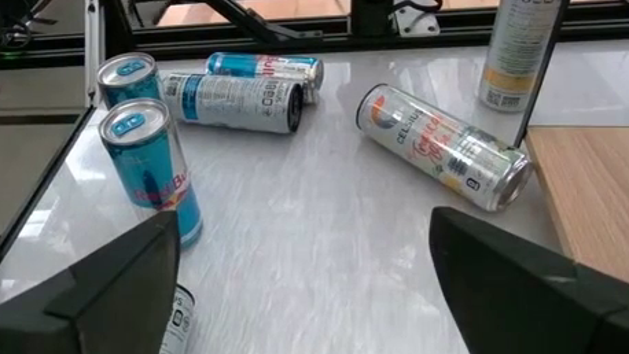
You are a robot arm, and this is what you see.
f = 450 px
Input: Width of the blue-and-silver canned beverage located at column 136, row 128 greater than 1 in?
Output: yes
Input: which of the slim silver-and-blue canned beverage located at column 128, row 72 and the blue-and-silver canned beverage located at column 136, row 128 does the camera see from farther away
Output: the slim silver-and-blue canned beverage
